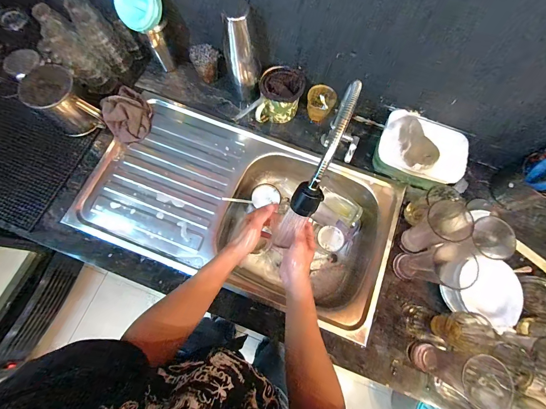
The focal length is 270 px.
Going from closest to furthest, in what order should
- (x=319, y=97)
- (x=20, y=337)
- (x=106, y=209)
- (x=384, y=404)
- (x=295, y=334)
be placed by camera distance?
(x=295, y=334) < (x=106, y=209) < (x=319, y=97) < (x=20, y=337) < (x=384, y=404)

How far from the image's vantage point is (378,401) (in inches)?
53.95

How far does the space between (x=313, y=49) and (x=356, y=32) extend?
0.107 metres

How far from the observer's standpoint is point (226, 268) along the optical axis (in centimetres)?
49.8

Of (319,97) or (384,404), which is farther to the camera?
(384,404)

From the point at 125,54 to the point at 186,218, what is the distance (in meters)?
0.476

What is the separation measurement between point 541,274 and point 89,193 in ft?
3.519

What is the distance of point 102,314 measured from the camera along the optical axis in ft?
4.533

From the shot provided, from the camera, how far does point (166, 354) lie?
1.379ft

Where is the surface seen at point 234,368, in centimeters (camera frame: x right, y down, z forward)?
(-5.5, 23.5, 39.2)

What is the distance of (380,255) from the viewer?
0.651 m

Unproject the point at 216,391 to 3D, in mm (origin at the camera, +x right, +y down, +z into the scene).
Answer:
(-67, 222, 325)

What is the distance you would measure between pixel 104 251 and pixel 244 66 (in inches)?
21.45

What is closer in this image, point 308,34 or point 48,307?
point 308,34

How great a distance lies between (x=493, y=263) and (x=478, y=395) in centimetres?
27.5

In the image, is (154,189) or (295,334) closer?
(295,334)

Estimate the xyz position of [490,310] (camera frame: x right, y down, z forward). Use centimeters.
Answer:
(47.2, 23.1, 59.6)

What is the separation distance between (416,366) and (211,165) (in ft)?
2.161

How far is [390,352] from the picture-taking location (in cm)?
59.8

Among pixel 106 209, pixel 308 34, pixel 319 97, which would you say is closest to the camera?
pixel 308 34

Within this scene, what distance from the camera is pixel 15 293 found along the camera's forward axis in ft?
3.622

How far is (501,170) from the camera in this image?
2.183 feet

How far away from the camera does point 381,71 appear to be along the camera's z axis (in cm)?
60.1
